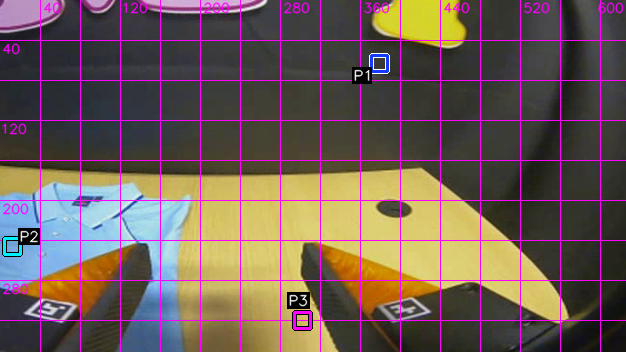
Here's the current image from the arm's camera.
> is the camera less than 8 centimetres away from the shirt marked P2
no
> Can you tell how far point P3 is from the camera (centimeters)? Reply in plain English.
It's roughly 25.1 centimetres from the lens.
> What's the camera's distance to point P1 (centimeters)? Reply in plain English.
Close to 38.3 centimetres.
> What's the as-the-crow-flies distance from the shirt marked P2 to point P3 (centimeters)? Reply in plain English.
approx 36.6 centimetres
